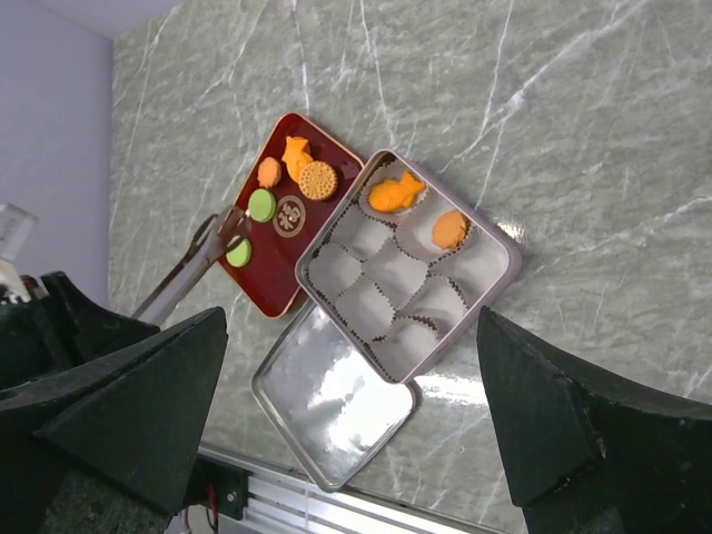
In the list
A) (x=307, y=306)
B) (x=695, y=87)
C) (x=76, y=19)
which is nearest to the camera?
(x=695, y=87)

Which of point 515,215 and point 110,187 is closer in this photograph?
point 515,215

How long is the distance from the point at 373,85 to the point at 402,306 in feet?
0.879

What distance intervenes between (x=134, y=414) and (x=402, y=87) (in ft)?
1.585

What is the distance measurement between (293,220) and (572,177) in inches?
13.17

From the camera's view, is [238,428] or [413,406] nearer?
[413,406]

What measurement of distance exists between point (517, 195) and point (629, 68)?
143 millimetres

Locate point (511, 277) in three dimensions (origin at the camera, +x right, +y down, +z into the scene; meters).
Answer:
(0.140, 0.012, 0.416)

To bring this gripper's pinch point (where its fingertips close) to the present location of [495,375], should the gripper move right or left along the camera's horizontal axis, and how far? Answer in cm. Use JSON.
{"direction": "right", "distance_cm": 4.3}

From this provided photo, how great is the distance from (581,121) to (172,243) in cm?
60.7

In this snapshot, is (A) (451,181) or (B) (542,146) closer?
(B) (542,146)

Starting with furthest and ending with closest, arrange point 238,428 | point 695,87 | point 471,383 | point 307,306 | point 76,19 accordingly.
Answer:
point 76,19, point 238,428, point 307,306, point 471,383, point 695,87

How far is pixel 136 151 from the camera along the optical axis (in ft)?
2.533

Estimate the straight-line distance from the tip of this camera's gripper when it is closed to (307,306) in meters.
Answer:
0.420

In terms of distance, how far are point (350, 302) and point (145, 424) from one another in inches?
15.89

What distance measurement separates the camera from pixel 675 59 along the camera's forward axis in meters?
0.368

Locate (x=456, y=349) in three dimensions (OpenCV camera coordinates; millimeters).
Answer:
(98, 90, 461)

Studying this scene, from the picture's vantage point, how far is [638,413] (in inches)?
2.45

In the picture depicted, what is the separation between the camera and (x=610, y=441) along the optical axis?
0.067 metres

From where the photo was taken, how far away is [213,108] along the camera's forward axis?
66.9 cm

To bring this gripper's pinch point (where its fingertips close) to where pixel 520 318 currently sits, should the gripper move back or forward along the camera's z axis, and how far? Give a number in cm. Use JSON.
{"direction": "forward", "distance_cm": 28.0}

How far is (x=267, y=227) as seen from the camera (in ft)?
1.969

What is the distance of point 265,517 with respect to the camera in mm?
592

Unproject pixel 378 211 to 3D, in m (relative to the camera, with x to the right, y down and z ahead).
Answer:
(0.016, -0.059, 0.489)

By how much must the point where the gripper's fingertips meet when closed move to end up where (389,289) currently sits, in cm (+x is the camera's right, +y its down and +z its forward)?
(3.3, 0.9, 32.0)

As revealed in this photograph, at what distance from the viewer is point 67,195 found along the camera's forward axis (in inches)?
30.26

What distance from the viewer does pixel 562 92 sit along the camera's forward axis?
0.414 m
